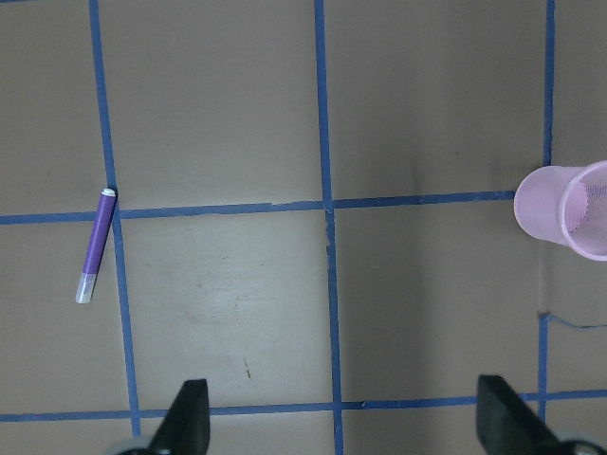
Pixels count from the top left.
### I'd like the distance from the camera to point (135, 47).
472 millimeters.

### What's the camera's distance to point (584, 154)?
480 millimeters.

### How far into the scene is point (157, 422), counting from the camera?
524 millimeters.

### What's the camera depth reading for point (58, 76)?
476 millimeters.

### Looking at this photo, what's the depth of point (538, 388)?
514 millimeters.

### Estimate depth: point (533, 293).
500 millimeters.

### distance from camera to point (353, 333)?
508 millimeters.

### So how far is point (157, 422) from point (584, 154)?
576 millimeters.

